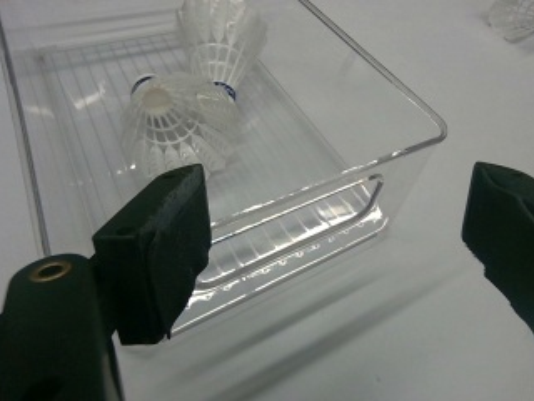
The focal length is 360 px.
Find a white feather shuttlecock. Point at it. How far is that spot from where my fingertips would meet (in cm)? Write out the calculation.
Where the fingertips would meet: pixel (328, 185), depth ≈ 10.8 cm
White feather shuttlecock: pixel (181, 114), depth ≈ 22.7 cm
Ahead = object depth − fingertip depth = 22.7 − 10.8 = 11.9 cm
Right of the fingertips ≈ -8.7 cm
Down from the fingertips ≈ -5.0 cm
Total distance = √(ahead² + right² + down²) = √(11.9² + (-8.7)² + (-5.0)²) = 15.6 cm
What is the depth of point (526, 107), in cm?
31.9
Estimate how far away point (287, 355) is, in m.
0.167
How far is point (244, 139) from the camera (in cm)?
24.6
